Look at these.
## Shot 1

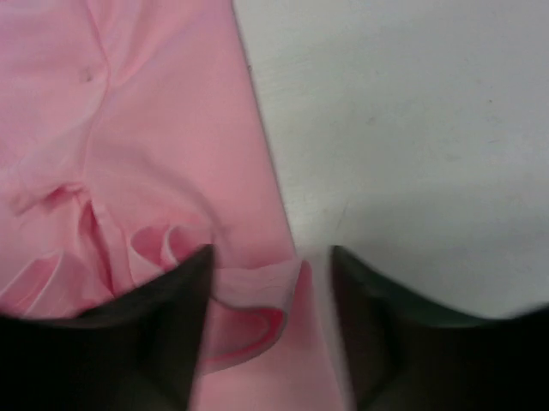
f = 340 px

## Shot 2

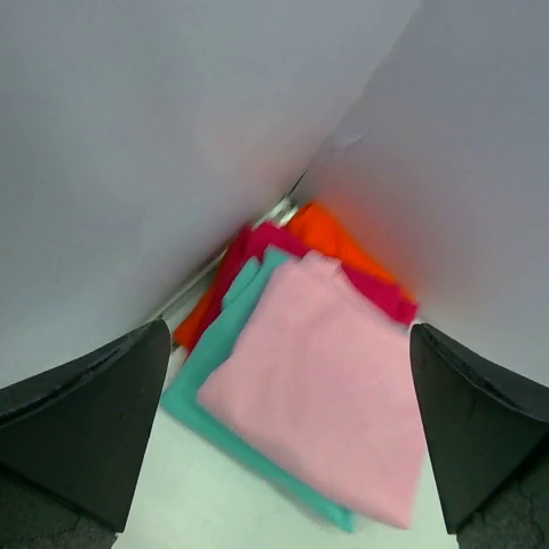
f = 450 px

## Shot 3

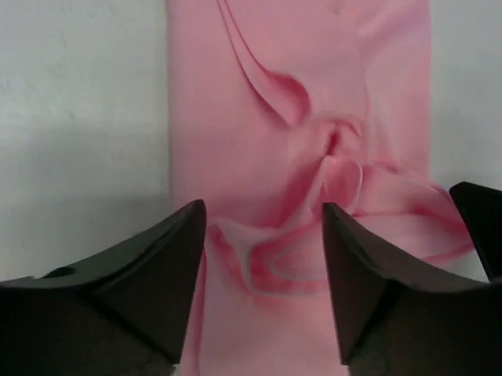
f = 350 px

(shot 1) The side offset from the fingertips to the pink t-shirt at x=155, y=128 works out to 0.071 m to the left.
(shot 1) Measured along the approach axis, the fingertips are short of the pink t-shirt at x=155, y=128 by 0.091 m.
